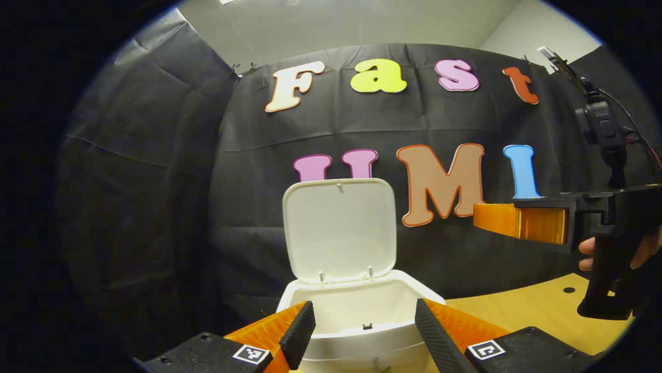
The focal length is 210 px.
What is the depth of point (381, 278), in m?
0.343
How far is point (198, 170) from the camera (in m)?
0.615
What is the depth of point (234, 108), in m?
0.760
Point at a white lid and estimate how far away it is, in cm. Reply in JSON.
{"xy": [340, 230], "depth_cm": 33.7}
